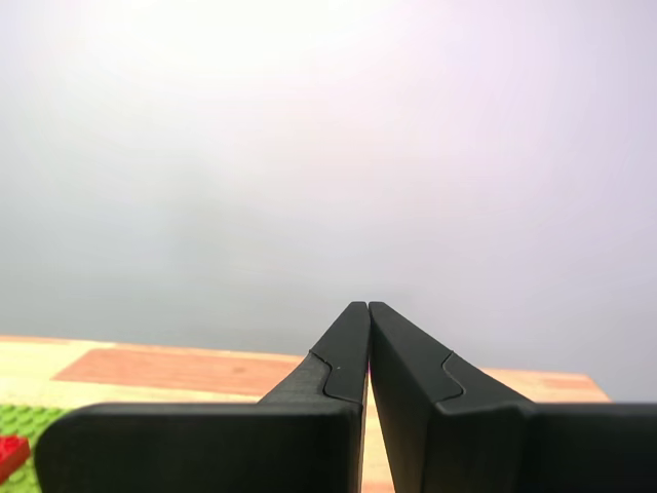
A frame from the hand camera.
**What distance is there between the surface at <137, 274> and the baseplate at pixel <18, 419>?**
Roughly 29.3 inches

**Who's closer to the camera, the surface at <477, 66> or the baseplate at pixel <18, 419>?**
The baseplate at pixel <18, 419>

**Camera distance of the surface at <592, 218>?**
Roughly 37.6 inches

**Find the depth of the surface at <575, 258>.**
Roughly 38.7 inches

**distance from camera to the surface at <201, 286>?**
Roughly 43.0 inches

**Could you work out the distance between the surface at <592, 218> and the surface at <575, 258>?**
Roughly 4.1 inches

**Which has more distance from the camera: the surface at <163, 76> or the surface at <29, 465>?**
The surface at <163, 76>

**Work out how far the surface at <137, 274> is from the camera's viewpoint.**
Roughly 43.3 inches

